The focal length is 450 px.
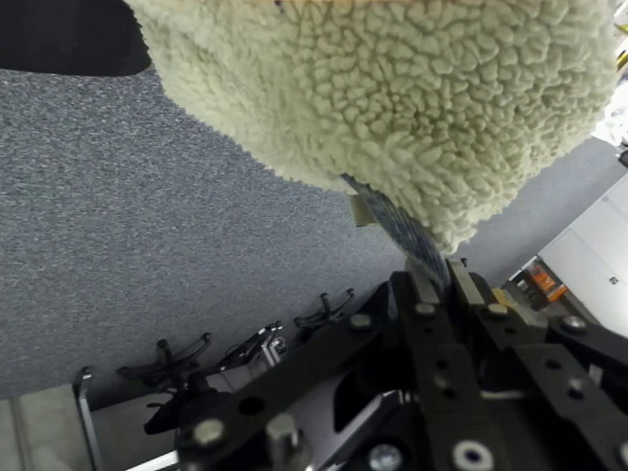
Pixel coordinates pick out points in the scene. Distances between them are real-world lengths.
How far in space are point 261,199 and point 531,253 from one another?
5511mm

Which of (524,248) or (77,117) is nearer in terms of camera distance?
(77,117)

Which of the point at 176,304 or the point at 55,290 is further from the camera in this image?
the point at 176,304

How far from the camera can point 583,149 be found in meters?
4.33

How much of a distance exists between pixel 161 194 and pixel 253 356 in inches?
90.69

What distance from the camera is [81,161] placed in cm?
179.7

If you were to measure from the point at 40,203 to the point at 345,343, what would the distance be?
206.1 cm

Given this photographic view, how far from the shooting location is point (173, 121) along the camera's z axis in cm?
184.2

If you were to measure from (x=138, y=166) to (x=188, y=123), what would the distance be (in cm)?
28.2

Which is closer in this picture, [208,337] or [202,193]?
[202,193]

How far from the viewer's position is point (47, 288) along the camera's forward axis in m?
2.25

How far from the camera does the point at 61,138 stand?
5.538ft

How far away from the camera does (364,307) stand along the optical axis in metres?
4.59

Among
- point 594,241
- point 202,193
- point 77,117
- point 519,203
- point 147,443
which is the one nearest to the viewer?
point 77,117

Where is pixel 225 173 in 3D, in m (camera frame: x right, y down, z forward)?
(-0.424, -0.303, 2.206)

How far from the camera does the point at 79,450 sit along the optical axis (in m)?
2.85

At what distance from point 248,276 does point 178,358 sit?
0.94m

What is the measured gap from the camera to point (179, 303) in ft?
9.55

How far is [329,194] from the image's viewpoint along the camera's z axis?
2774 millimetres

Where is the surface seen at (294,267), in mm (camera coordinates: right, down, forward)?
(-134, 231, 3278)

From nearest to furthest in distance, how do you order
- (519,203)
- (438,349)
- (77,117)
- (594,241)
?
(438,349) → (77,117) → (519,203) → (594,241)

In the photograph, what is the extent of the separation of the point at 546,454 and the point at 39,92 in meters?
1.80

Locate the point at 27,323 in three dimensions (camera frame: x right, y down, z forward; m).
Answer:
(-1.439, 0.444, 2.374)
